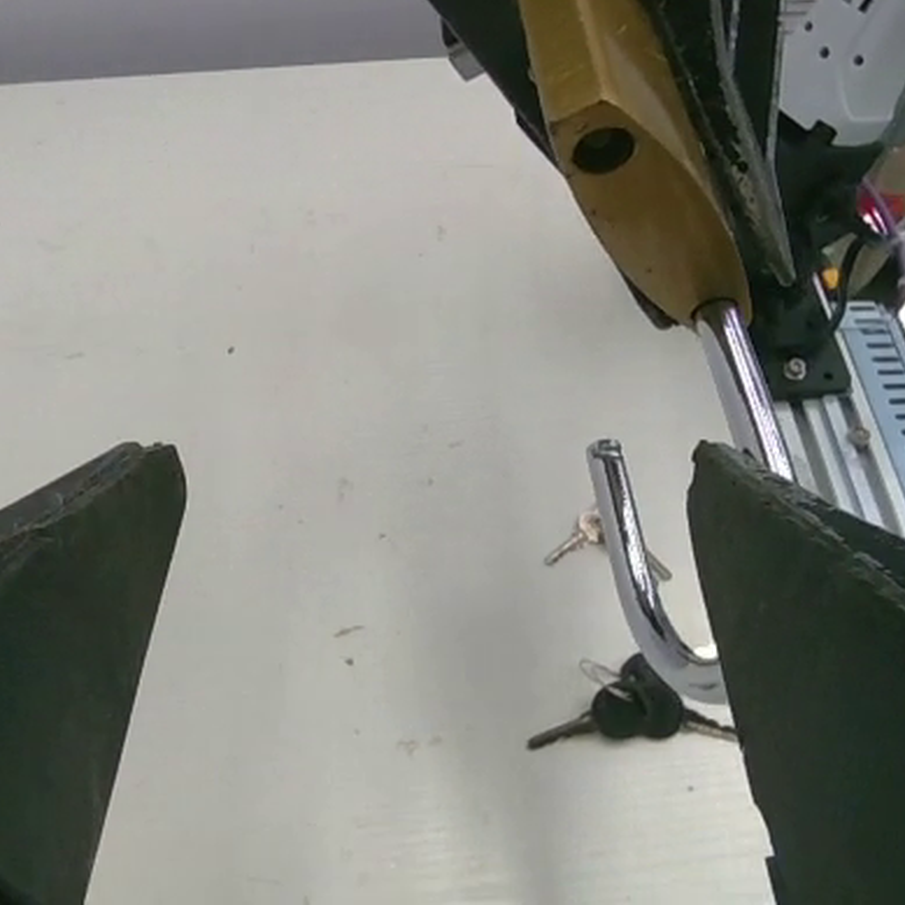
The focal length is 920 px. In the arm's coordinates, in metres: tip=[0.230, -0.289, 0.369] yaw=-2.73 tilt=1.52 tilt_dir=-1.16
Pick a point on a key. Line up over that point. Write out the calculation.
Key: at (617, 717)
Where the gripper would land: (472, 840)
Offset right in the image: about 0.072 m
Offset up in the image: about 0.053 m
Image right, in the arm's axes = (cos(yaw), sin(yaw)) = (cos(-2.73), sin(-2.73)) = (-0.916, -0.400)
Image up, in the arm's axes = (-sin(yaw), cos(yaw)) = (0.400, -0.916)
Move = offset right * image right + offset up * image up = 0.072 * (-0.916, -0.400) + 0.053 * (0.400, -0.916) = (-0.045, -0.077) m
Target = tip + move = (0.230, -0.289) + (-0.045, -0.077) = (0.185, -0.366) m
Length of the move = sqrt((-0.045)^2 + (-0.077)^2) = 0.089 m
Lined up before the move (within 0.02 m)? 0.089 >= 0.02, so no
